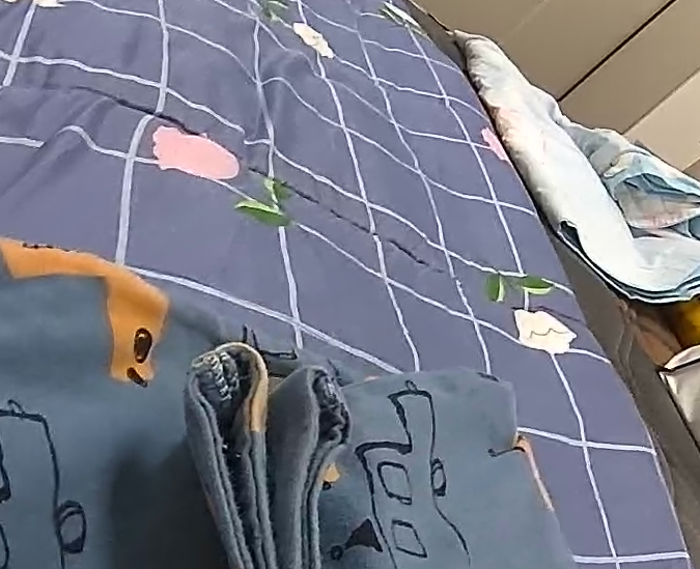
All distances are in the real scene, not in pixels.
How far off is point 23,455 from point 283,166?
23.6 centimetres

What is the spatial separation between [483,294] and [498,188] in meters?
0.136

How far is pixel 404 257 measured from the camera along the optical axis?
0.410m

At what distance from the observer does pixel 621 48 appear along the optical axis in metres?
2.056

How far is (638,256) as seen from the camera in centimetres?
103.4

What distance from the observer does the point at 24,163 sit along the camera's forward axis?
0.251 metres

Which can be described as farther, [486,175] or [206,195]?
[486,175]

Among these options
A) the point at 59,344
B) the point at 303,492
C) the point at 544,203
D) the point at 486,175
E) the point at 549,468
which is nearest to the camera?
the point at 303,492

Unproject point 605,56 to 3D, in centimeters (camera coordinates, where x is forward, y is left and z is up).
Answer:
(206.4, -71.9, 66.7)

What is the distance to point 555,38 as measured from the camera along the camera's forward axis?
2002 millimetres

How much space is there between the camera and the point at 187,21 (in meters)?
0.410

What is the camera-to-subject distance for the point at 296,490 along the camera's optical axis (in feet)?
0.475

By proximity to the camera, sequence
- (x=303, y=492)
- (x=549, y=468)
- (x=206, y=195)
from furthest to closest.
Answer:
1. (x=549, y=468)
2. (x=206, y=195)
3. (x=303, y=492)

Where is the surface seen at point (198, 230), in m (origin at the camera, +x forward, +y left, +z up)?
(0.275, 0.054, 0.020)

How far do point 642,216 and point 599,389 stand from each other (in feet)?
2.556

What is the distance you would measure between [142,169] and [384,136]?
25.6 cm

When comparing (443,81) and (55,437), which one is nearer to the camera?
(55,437)

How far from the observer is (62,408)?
171 mm

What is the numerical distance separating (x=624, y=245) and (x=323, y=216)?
0.749 meters

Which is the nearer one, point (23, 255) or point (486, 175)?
point (23, 255)

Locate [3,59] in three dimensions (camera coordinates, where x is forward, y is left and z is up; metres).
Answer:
(0.291, 0.139, 0.099)

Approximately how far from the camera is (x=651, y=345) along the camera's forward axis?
2.922 feet

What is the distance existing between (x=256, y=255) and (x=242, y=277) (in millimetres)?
20
